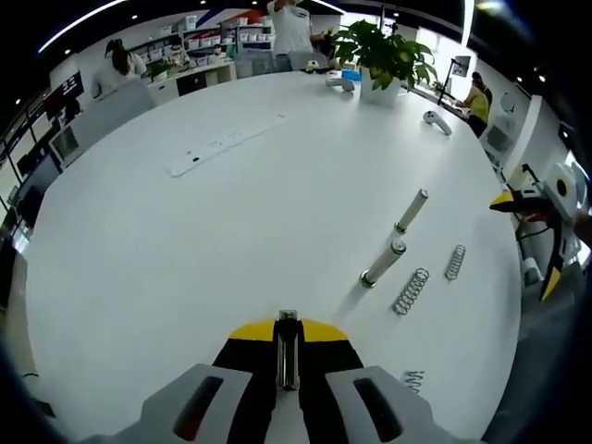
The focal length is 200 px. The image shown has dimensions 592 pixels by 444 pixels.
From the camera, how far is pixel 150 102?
63.2cm

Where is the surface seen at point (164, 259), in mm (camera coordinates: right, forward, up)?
(-128, 166, -29)

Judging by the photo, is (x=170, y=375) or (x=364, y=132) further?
(x=364, y=132)

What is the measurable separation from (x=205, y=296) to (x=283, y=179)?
16.4cm

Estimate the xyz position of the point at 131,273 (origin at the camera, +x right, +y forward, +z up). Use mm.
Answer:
(-168, 152, -45)

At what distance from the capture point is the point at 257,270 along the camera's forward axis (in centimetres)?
16.7

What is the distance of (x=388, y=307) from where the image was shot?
0.488 feet

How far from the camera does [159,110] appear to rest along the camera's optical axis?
49.3 cm

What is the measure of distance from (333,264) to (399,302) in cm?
7.3

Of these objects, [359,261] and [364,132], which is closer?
[359,261]

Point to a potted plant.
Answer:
(384, 55)

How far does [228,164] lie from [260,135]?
3.89 inches

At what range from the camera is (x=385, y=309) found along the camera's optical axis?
0.484 ft

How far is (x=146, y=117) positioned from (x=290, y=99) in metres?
0.508

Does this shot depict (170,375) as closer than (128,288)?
Yes

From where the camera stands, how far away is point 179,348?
0.119 meters

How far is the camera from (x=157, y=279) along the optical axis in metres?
0.152

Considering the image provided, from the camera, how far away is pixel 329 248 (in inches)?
7.24
